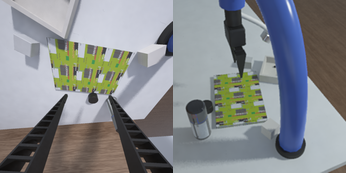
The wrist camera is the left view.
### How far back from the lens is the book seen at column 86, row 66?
20.6 centimetres

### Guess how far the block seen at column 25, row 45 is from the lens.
14.9 centimetres

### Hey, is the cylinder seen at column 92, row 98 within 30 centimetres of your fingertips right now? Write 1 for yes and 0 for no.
1

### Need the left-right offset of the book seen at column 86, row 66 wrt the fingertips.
Left by 0.5 centimetres

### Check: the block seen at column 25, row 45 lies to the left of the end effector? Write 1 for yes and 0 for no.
1

